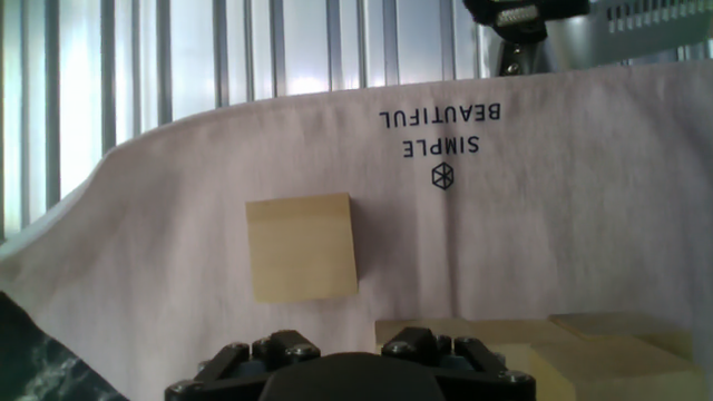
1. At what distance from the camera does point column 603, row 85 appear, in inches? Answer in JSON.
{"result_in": 14}
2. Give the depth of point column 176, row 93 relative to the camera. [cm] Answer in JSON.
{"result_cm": 35}
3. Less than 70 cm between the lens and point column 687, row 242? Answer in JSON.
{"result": true}
